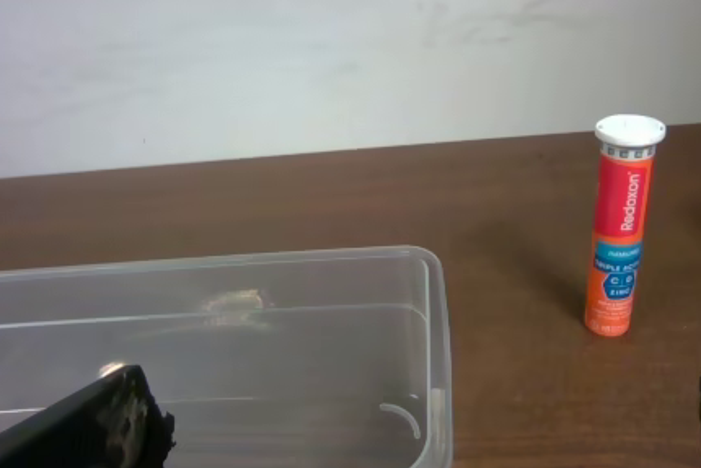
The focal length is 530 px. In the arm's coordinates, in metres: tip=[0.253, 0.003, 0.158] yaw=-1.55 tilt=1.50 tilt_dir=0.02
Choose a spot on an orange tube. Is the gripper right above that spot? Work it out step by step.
Orange tube: at (620, 227)
Spot straight below the gripper: below the image
Error right in the image ≈ 0.112 m
Error up in the image ≈ 0.184 m
Image right, in the arm's axes = (cos(yaw), sin(yaw)) = (cos(-1.55), sin(-1.55)) = (0.021, -1.000)
Image up, in the arm's axes = (-sin(yaw), cos(yaw)) = (1.000, 0.021)
Move = error right * image right + error up * image up = 0.112 * (0.021, -1.000) + 0.184 * (1.000, 0.021) = (0.186, -0.108) m
Goal = tip + move = (0.253, 0.003) + (0.186, -0.108) = (0.439, -0.105) m
Distance to move = sqrt(0.186^2 + (-0.108)^2) = 0.215 m
Lined up (within 0.02 m)? 0.215 >= 0.02, so no
